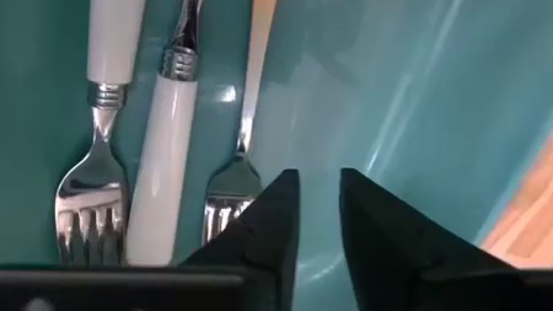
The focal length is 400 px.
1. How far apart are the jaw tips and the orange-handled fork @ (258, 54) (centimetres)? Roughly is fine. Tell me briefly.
approx 5 centimetres
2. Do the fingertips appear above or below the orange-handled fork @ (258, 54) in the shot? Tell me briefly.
The fingertips appear below the orange-handled fork @ (258, 54) in the shot.
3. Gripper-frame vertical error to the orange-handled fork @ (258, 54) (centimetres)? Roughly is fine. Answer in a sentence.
Move the gripper 3 centimetres up.
